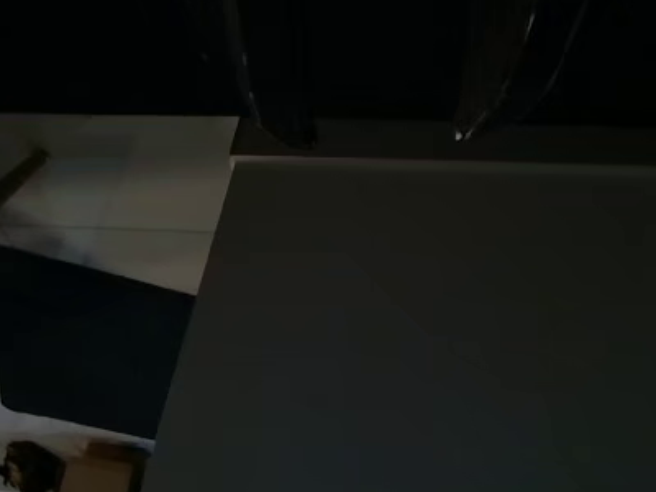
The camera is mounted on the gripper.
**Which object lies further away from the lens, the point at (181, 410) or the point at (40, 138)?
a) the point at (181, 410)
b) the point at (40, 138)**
b) the point at (40, 138)

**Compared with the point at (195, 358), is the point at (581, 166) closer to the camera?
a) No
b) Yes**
a) No

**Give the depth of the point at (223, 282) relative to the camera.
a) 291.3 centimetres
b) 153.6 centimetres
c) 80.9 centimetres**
c) 80.9 centimetres

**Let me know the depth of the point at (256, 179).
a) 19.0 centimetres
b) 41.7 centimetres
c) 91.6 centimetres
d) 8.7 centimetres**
c) 91.6 centimetres

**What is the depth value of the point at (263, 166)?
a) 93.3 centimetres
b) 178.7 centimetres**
a) 93.3 centimetres

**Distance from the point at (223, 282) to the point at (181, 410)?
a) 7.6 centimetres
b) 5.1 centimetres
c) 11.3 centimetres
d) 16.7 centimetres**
d) 16.7 centimetres

